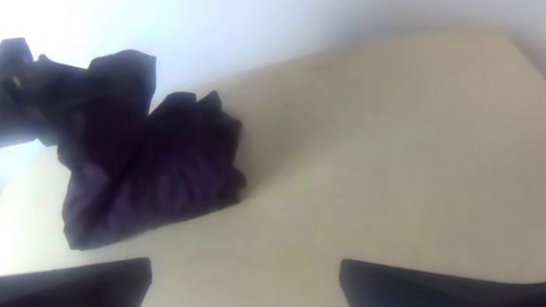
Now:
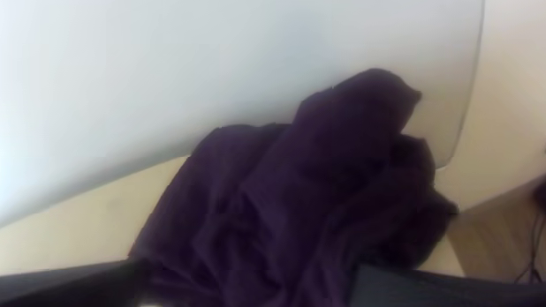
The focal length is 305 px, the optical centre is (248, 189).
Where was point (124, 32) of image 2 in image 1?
out of view
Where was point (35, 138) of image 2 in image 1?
[212, 28]
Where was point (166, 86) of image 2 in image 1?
[346, 0]
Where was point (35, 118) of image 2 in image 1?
[220, 8]
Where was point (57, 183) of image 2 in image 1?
[217, 77]
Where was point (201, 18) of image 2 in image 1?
out of view
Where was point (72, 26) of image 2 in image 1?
out of view
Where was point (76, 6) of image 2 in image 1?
out of view
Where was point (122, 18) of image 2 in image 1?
out of view
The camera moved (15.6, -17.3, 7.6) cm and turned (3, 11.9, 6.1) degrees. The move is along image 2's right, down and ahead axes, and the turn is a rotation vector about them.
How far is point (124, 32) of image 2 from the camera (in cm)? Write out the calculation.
Match in image 1: out of view, so can't triangulate
Depth ≈ 32.0 cm
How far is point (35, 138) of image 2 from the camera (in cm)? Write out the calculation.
Match in image 1: (212, 28)
Lens distortion: too large to triangulate
Depth ≈ 41.2 cm
